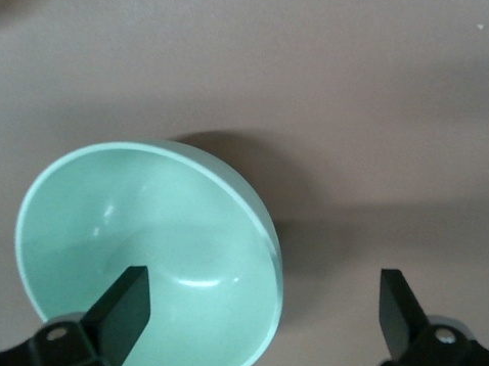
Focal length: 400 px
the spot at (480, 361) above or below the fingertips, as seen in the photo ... Below
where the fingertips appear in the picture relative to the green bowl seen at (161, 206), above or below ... Below
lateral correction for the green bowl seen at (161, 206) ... Left
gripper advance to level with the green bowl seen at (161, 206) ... 7.3 centimetres
